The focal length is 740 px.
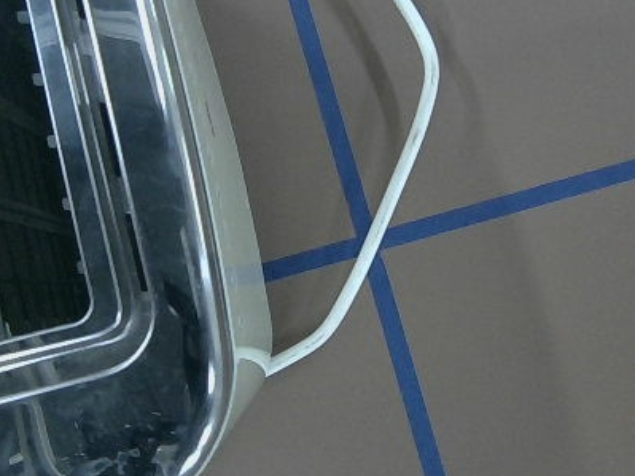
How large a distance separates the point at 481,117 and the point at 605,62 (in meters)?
0.072

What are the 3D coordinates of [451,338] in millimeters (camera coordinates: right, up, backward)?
(66, -50, -368)

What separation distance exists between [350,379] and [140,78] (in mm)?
213

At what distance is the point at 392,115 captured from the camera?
0.377m

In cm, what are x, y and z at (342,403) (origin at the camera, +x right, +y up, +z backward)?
(1.3, -8.1, -36.6)

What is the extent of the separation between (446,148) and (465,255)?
0.055m

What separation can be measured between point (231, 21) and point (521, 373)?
23.2cm

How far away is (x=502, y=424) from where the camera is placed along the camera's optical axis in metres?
0.365

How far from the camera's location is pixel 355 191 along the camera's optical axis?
374 millimetres

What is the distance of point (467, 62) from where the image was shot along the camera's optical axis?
379mm

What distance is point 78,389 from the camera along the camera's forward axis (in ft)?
0.620

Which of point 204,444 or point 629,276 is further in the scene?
point 629,276

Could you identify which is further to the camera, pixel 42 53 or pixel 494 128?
pixel 494 128

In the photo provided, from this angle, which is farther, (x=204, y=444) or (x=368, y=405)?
(x=368, y=405)

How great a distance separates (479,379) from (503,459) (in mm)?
40

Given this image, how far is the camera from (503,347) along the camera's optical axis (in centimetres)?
36.7

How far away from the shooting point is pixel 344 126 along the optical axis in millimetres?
377

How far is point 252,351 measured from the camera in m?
0.282

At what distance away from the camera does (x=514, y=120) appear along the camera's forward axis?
0.376m

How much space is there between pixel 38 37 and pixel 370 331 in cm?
22.2

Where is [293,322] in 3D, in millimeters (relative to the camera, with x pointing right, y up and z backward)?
(-12, -42, -369)
